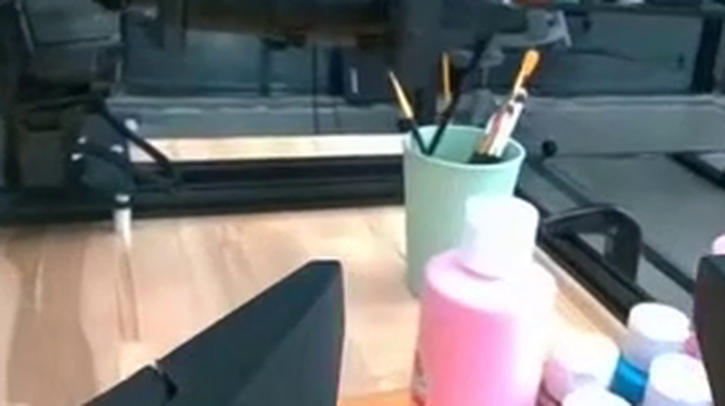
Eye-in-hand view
> The tall pink bottle at pixel (479, 402) — depth, in centimeters? Round it. Answer in a sentence.
The scene depth at the tall pink bottle at pixel (479, 402) is 31 centimetres.
> how much deeper in the frame is the spot at pixel (222, 158) than the spot at pixel (446, 140)
Report lengths in centimeters. Round it. Answer in a sentence.
The camera's distance to the spot at pixel (222, 158) is greater than its distance to the spot at pixel (446, 140) by 20 centimetres.
> what depth is the spot at pixel (47, 34) at
Report lengths in centimeters. Round it. Answer in a sentence.
The camera sees the spot at pixel (47, 34) at a depth of 58 centimetres.
> What's the depth to the spot at pixel (482, 6), in centimeters? Round it. Answer in a sentence.
The spot at pixel (482, 6) appears at a camera distance of 48 centimetres.
> Camera-to-spot at pixel (127, 173) range, in centimeters? Round it. Answer in a sentence.
From the viewpoint of this photo, the spot at pixel (127, 173) is 67 centimetres away.
> Quick one: the spot at pixel (284, 19) nearer the lens than the spot at pixel (386, 235)? Answer yes or no.
yes
> I want to know how far the tall pink bottle at pixel (479, 402) is from the spot at pixel (284, 19). Report lengths in centimeters. Round it. Answer in a sentence.
The actual distance between the tall pink bottle at pixel (479, 402) and the spot at pixel (284, 19) is close to 25 centimetres.
